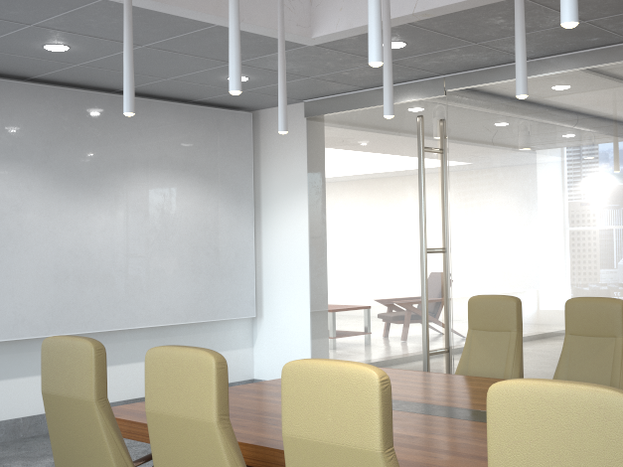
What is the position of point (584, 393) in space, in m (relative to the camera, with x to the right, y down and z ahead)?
(0.69, 0.41, 2.22)

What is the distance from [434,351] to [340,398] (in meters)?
6.26

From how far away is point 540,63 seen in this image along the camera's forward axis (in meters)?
8.08

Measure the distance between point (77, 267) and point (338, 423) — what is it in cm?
663

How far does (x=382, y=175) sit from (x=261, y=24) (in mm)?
3073

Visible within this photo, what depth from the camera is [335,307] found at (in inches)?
390

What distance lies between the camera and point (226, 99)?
10.1m

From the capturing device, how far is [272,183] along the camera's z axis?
1068cm

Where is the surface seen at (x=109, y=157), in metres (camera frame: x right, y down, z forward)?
(-2.10, -0.79, 9.26)

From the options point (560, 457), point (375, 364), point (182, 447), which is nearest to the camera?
point (560, 457)

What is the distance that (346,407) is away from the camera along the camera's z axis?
2.78m

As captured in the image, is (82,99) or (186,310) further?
(186,310)

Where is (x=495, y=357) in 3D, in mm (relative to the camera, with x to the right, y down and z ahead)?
(1330, 894, 6344)

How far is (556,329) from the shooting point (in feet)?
26.3

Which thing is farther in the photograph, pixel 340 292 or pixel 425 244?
pixel 340 292

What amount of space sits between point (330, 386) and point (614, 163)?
5.55 metres

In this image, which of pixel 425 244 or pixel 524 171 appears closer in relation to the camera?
pixel 524 171

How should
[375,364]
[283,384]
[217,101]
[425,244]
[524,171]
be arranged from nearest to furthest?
[283,384] < [524,171] < [425,244] < [375,364] < [217,101]

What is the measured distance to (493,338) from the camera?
21.0 feet

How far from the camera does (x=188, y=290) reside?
9947 millimetres

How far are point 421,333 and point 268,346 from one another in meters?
2.36

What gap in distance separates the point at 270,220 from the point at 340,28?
13.4 feet

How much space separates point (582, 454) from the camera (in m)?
2.22
